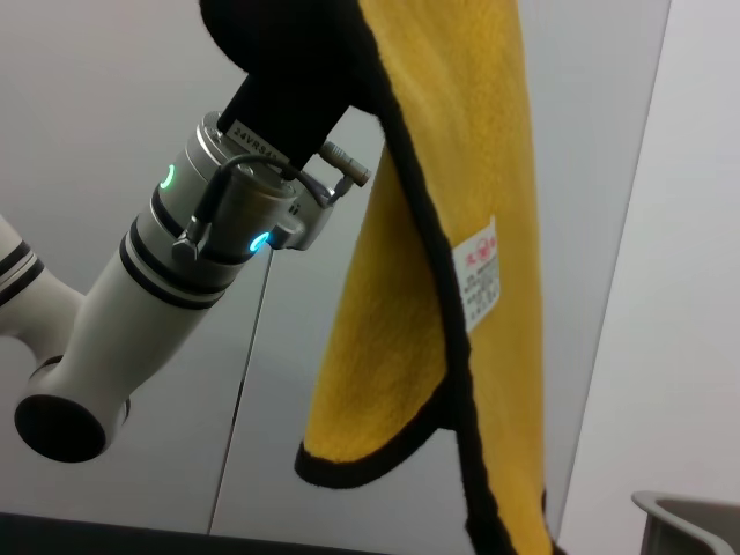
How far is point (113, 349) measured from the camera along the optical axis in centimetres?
36.2

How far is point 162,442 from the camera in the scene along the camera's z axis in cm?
66.3

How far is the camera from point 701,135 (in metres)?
0.74

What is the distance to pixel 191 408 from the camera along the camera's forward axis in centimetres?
66.9

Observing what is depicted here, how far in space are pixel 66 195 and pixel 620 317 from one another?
0.58 meters

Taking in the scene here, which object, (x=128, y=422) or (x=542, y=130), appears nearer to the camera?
(x=128, y=422)

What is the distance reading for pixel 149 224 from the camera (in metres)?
0.34

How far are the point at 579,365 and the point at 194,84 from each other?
19.99 inches

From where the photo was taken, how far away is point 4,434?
624 millimetres

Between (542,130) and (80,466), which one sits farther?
(542,130)

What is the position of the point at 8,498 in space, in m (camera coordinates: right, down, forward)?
(-0.328, 0.195, 0.626)

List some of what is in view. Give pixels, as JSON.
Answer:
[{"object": "towel", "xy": [450, 175]}]

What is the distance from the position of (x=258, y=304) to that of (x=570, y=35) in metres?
0.46

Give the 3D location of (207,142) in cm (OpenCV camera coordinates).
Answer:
(-7.6, -6.1, 31.5)

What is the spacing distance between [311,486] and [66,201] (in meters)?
0.36

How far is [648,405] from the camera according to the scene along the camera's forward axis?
726mm

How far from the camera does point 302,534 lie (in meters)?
0.70
